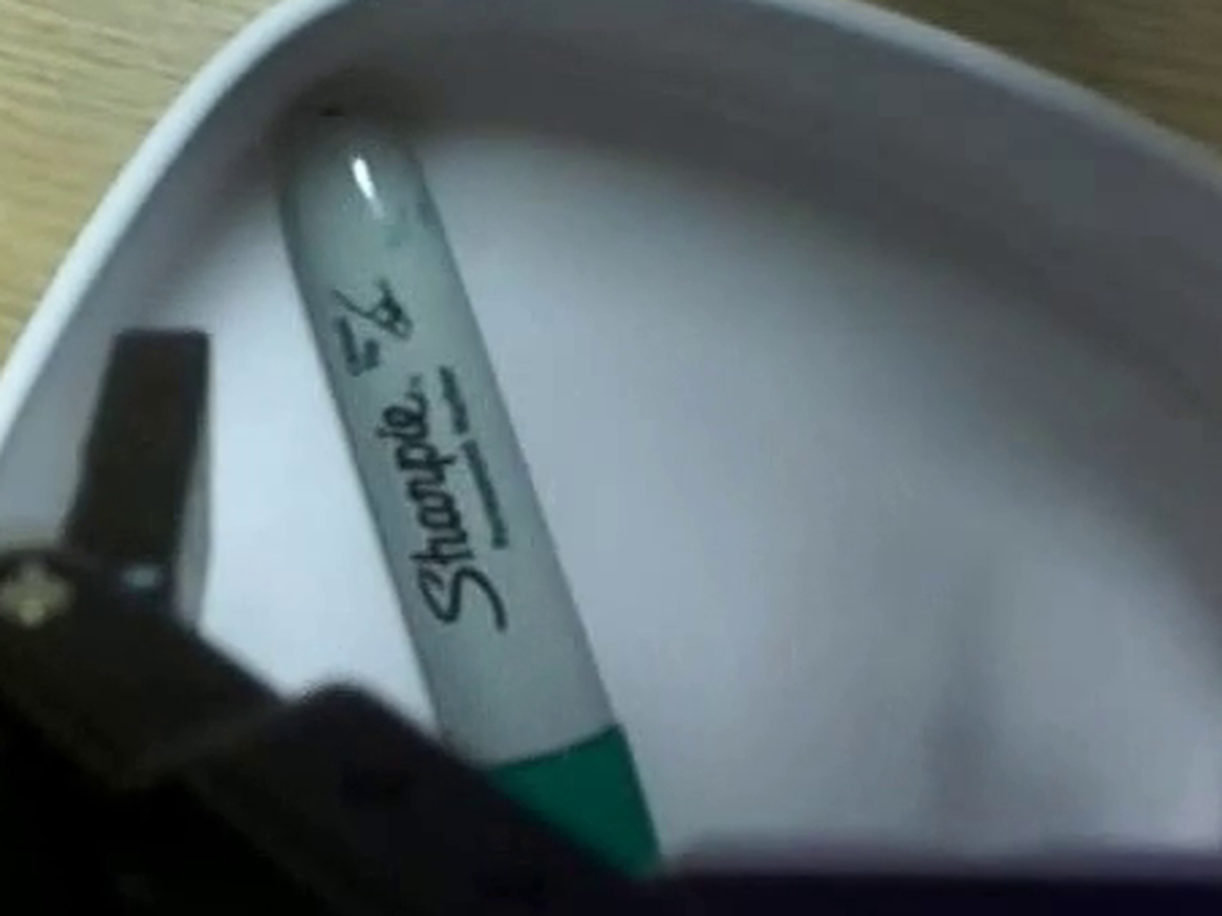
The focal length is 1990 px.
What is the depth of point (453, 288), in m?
0.271
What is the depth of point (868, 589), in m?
0.278
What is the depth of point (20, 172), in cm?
28.1
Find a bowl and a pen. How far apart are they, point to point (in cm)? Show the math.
Bowl: at (911, 391), depth: about 27.7 cm
Pen: at (453, 470), depth: about 26.5 cm
Gap in the image plane: about 6.5 cm
Depth gap = 27.7 - 26.5 = 1.2 cm
Total distance = sqrt(gap in the image plane^2 + depth gap^2) = sqrt(6.5^2 + 1.2^2) = 6.6 cm
